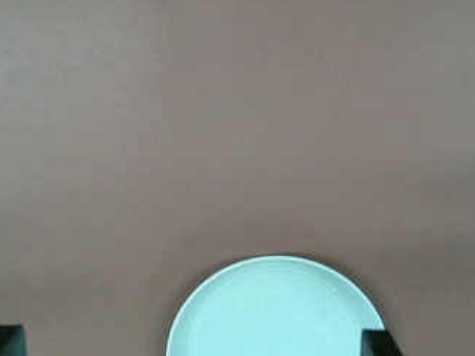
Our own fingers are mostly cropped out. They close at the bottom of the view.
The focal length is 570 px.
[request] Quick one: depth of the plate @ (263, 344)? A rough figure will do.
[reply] 518 millimeters.
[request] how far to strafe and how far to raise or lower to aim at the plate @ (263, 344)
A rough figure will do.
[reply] Right 39 millimeters / down 172 millimeters.
